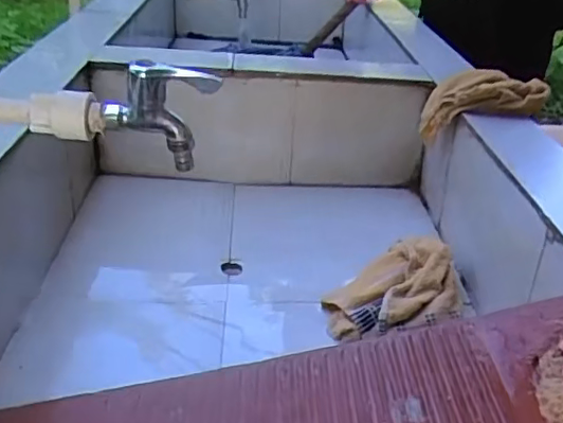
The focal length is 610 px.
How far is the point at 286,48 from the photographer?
166.0 centimetres

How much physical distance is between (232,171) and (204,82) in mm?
486

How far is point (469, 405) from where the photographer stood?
0.404 meters

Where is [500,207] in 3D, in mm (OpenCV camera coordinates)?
(291, -6, 799)

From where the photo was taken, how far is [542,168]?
4.921 feet

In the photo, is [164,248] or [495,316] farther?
[164,248]

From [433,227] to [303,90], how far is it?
277mm

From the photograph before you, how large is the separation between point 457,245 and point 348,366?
421 mm

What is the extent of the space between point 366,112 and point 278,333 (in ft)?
1.200

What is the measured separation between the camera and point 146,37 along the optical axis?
59.67 inches

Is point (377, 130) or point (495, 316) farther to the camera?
point (377, 130)

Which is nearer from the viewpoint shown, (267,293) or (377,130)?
(267,293)

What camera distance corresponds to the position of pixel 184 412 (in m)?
0.454

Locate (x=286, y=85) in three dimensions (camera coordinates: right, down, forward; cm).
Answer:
(0.7, -18.0, 87.1)

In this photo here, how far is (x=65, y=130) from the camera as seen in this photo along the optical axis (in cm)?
47.8

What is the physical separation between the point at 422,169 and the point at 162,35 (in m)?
0.862

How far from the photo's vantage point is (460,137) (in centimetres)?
76.6

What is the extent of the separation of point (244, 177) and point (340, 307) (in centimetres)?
33.8

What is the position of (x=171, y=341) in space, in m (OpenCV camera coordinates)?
(-0.125, 0.149, 0.711)

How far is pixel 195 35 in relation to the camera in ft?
5.145

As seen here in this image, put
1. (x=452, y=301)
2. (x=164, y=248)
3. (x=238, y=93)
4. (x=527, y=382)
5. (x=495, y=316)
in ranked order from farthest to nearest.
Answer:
(x=238, y=93) → (x=164, y=248) → (x=452, y=301) → (x=495, y=316) → (x=527, y=382)

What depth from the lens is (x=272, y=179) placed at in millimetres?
970

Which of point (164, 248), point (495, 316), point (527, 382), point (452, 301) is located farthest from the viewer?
point (164, 248)
